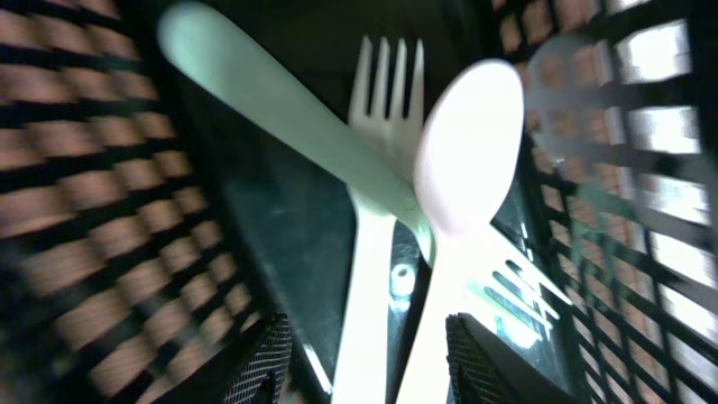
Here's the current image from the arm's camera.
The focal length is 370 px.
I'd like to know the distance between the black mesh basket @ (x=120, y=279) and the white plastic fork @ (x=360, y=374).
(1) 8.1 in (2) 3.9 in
2
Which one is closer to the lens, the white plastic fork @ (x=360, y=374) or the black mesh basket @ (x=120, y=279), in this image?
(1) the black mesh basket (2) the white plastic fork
1
